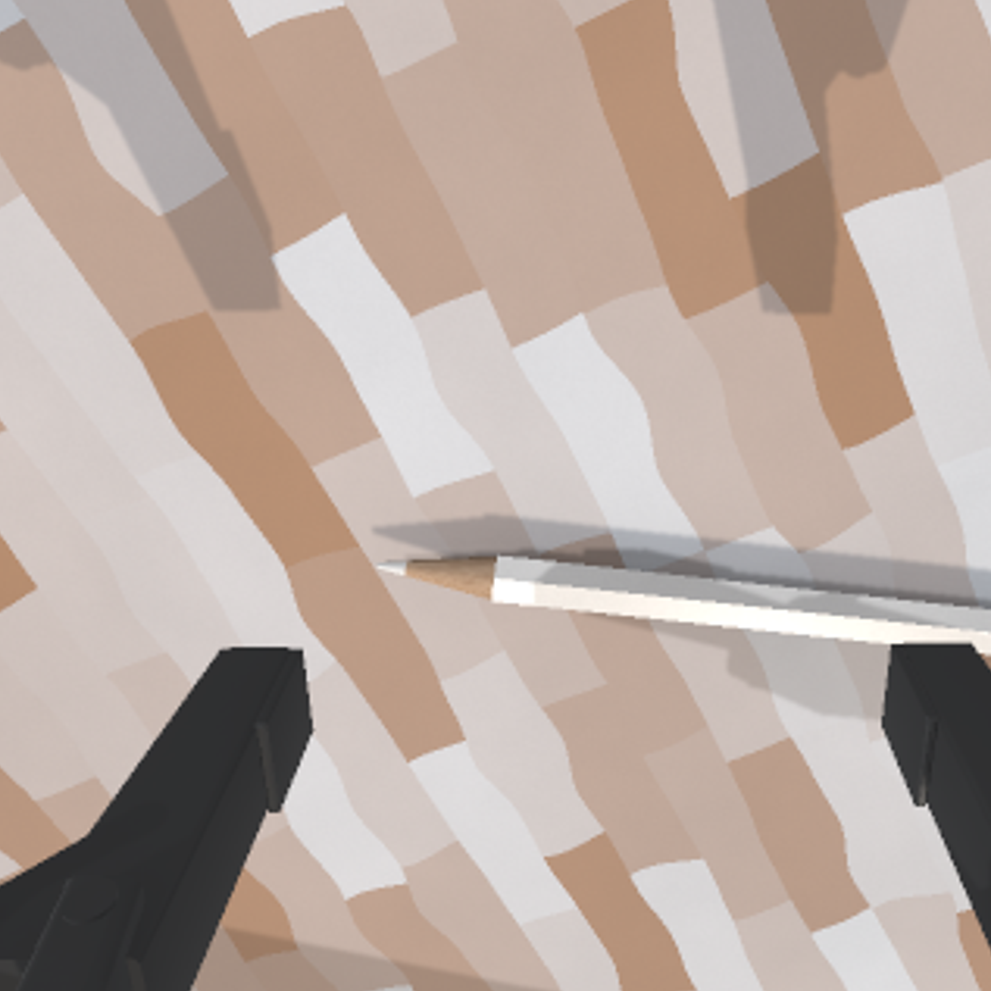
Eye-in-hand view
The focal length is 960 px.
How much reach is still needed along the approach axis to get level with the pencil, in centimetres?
3.8
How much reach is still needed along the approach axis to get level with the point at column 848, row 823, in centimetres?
4.6
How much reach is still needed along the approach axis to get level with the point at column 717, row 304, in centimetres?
4.7
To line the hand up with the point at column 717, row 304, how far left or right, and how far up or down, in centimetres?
right by 2.0, up by 4.0
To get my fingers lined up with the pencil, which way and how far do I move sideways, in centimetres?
right by 3.3
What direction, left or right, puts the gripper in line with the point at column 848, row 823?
right
